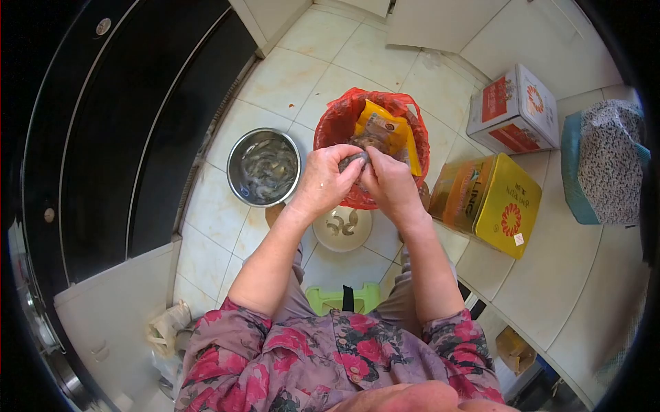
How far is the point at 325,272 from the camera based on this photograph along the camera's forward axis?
80.1 centimetres

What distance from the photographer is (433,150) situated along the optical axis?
761 millimetres

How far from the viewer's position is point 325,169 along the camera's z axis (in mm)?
265

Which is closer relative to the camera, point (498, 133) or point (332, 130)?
point (332, 130)

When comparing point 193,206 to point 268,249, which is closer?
point 268,249

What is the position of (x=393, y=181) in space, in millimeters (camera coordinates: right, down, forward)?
(80, -43, 270)

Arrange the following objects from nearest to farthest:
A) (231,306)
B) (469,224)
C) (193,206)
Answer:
(231,306) → (469,224) → (193,206)

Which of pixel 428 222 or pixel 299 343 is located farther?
pixel 428 222

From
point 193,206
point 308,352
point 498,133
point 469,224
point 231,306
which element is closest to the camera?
point 308,352

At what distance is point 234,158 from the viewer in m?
0.752

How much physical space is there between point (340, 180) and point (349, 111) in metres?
0.303

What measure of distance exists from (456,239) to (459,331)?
0.650 m

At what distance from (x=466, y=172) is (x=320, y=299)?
674 mm

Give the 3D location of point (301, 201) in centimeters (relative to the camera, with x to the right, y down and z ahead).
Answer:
(-4.1, -1.6, 27.2)

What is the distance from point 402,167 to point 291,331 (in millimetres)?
290

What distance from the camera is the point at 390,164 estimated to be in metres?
0.277

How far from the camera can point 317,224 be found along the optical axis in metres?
0.795

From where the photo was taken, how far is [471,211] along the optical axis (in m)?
0.465

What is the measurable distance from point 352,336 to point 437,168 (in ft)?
2.341

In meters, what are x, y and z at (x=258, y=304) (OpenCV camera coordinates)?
(-0.116, 0.141, 0.297)

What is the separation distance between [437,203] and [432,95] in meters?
0.481

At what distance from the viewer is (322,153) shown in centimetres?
26.5

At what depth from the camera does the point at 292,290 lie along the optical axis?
406 mm
